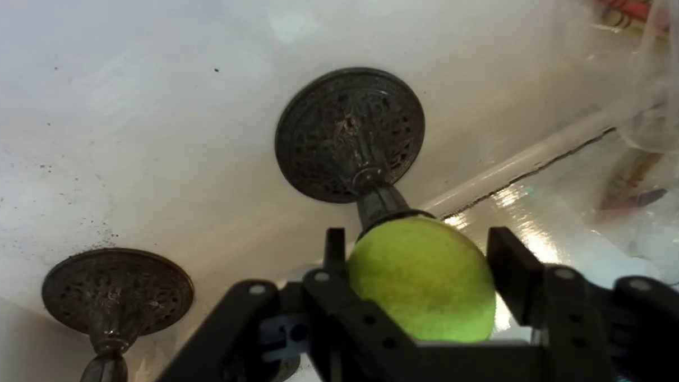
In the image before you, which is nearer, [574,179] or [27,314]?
[27,314]

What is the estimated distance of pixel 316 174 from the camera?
0.817 feet

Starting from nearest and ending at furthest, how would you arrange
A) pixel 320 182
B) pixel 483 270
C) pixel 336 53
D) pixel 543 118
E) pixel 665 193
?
1. pixel 483 270
2. pixel 336 53
3. pixel 320 182
4. pixel 543 118
5. pixel 665 193

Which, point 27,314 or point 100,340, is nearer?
point 100,340

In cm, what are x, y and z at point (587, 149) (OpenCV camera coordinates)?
(18.3, -3.1, 30.1)

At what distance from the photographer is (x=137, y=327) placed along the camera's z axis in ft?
0.912

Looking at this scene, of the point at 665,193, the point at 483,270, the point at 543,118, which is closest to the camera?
the point at 483,270

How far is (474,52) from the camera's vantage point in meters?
0.233

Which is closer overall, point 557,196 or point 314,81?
point 314,81

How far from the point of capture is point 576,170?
313 millimetres

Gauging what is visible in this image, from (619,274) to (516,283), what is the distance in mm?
381

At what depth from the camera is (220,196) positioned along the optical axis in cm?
25.7

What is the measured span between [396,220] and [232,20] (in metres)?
0.121

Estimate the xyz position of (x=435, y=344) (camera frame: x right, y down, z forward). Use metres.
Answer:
(0.023, 0.036, 0.097)

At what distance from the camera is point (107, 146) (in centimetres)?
22.0

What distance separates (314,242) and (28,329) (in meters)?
0.199

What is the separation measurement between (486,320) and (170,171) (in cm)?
18.5

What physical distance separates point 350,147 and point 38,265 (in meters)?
0.211

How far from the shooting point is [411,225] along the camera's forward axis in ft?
0.508

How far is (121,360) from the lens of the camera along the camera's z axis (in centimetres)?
25.7

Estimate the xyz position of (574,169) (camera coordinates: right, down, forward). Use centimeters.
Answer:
(17.9, -1.6, 31.2)

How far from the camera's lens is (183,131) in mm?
224

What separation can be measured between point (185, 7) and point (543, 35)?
19.2 centimetres
